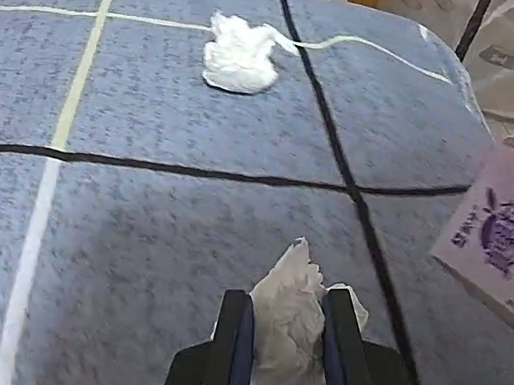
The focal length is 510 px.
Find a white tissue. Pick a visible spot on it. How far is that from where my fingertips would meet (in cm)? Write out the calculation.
Where the fingertips would meet: pixel (289, 303), depth: about 13.1 cm
White tissue: pixel (238, 64), depth: about 30.7 cm
Forward = object depth - fingertip depth = 30.7 - 13.1 = 17.6 cm
Right of the fingertips: about -3.2 cm
Down from the fingertips: about -9.9 cm
Distance = sqrt(forward^2 + right^2 + down^2) = sqrt(17.6^2 + (-3.2)^2 + (-9.9)^2) = 20.4 cm
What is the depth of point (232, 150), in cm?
27.7
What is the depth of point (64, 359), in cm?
16.2
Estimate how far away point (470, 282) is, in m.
0.166
